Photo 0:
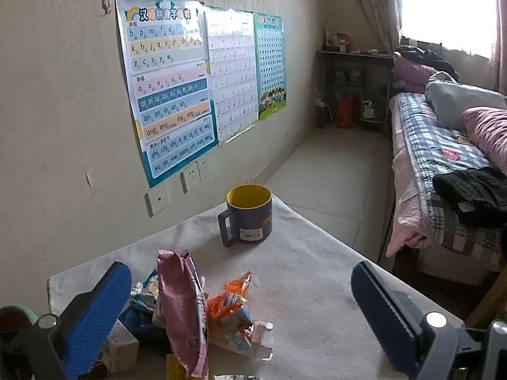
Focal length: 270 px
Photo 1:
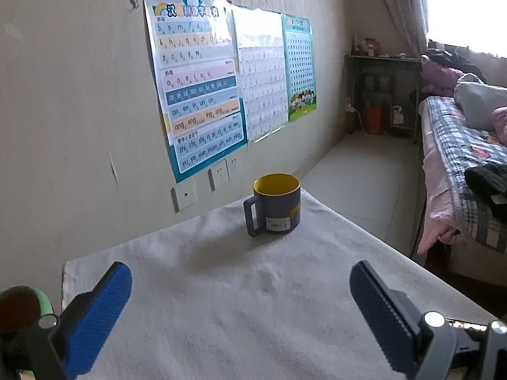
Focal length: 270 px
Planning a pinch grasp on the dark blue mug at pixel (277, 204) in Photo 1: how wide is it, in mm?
101 mm
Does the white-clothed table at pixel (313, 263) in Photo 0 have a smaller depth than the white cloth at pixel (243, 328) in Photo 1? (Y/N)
N
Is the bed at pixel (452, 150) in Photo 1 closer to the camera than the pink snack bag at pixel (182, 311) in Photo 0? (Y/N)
N
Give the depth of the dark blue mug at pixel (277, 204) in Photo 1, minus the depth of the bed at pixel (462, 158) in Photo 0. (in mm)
-217 mm
